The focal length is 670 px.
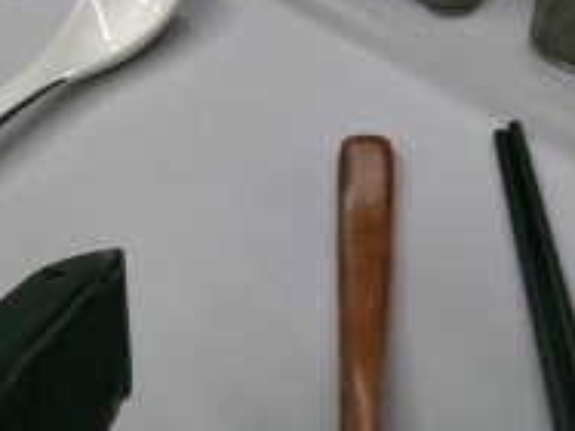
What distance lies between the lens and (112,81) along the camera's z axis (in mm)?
241

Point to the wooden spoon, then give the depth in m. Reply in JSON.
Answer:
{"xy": [364, 374], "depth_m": 0.145}

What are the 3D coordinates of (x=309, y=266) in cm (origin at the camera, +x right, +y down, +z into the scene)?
(0.6, 1.3, 17.5)

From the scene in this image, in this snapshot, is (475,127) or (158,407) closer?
(158,407)

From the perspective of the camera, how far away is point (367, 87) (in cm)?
21.7

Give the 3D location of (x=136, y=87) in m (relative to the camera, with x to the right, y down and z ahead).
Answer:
(-0.052, -0.044, 0.237)

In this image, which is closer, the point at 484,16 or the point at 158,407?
the point at 158,407

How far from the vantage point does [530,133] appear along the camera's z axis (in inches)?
7.59

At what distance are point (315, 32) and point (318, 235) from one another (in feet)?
0.305

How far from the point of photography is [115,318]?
0.085m

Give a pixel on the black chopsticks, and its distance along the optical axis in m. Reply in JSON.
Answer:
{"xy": [561, 358], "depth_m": 0.144}

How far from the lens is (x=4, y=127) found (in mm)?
234

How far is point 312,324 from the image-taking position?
0.164 meters

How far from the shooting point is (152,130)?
0.724ft

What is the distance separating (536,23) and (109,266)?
17.3 cm

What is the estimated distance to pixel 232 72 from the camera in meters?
0.234

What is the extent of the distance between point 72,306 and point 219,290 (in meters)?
0.099

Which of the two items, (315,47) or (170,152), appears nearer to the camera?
(170,152)

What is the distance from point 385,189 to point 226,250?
47 mm
